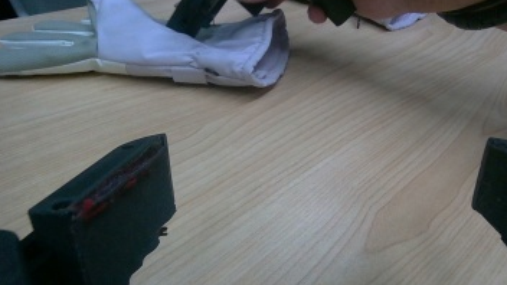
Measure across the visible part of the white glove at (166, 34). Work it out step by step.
True size ≈ 22.6 cm
Endpoints: (35, 29), (286, 40)
Size in pixels = √((286 − 35)² + (40 − 29)²) = 251 px
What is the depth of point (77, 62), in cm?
25.4
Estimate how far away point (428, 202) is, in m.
0.16
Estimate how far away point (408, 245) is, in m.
0.14
